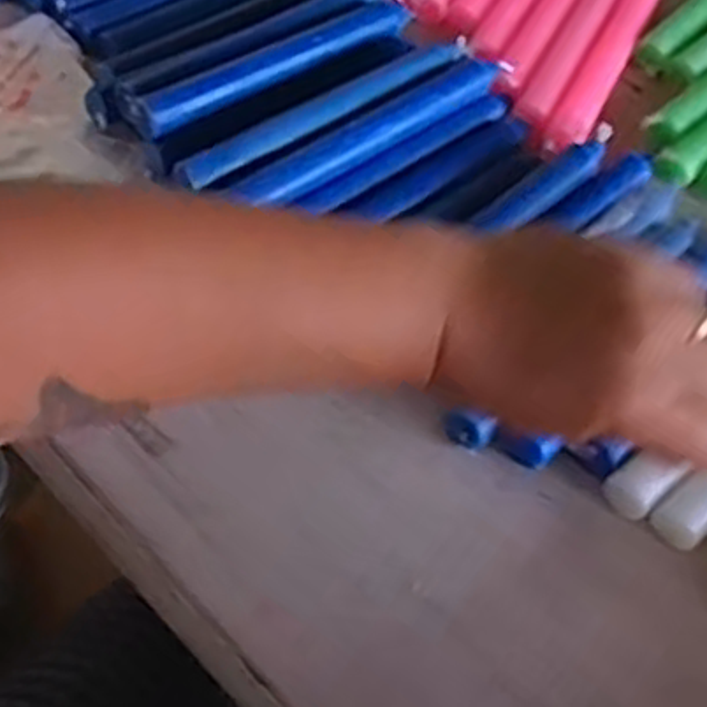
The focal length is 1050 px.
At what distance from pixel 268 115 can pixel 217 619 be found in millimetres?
270

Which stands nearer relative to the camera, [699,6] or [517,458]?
[517,458]

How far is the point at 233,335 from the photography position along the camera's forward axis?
331 millimetres

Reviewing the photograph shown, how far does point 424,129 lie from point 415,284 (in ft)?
0.885

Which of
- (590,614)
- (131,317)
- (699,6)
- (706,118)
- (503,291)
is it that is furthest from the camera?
(699,6)

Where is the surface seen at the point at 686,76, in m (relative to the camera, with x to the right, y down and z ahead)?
(0.211, -0.178, 0.704)

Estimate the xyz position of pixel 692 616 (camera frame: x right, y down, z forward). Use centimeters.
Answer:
(14.7, 11.5, 49.1)

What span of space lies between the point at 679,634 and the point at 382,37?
36.2 cm

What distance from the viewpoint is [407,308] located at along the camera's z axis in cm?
35.1

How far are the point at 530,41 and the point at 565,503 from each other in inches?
12.63

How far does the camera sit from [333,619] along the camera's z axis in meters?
0.451

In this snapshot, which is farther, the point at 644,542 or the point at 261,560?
the point at 644,542

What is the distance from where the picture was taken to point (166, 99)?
552 mm

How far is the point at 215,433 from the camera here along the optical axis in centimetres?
49.4

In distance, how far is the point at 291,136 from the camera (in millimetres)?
560

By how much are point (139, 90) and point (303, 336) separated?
0.265 m

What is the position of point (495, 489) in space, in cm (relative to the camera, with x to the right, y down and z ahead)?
(6.4, 6.3, 50.5)

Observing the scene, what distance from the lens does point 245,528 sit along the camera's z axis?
465 mm

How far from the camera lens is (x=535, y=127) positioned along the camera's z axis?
0.641 meters

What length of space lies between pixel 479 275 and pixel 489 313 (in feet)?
0.044

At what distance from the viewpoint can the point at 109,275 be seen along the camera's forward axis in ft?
0.974

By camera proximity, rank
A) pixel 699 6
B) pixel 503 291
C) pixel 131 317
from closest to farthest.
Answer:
pixel 131 317 < pixel 503 291 < pixel 699 6

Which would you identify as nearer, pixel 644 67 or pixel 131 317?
pixel 131 317
